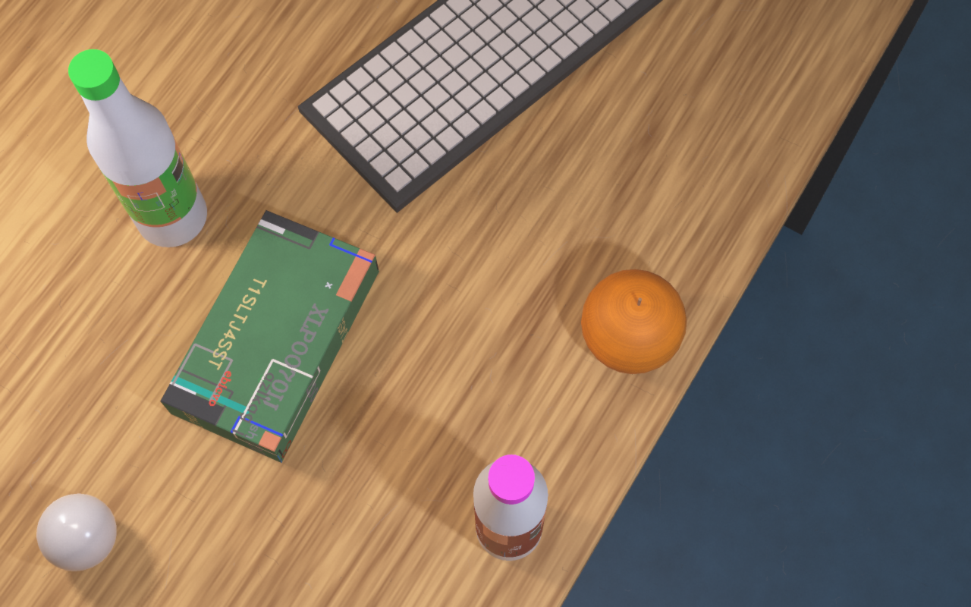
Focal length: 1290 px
Which sits further from the lens, the surface at (10, 136) or the bottle seen at (510, 507)? The surface at (10, 136).
How far off is the ball seen at (76, 532) from whoever took this picture? 93.0 centimeters.
The box seen at (271, 335) is how far from the camera? 100.3 centimeters.
Compare the surface at (214, 367) with the surface at (74, 1): which one is closer to the camera? The surface at (214, 367).
Estimate the camera's range to the surface at (372, 98). 110.1 centimeters.
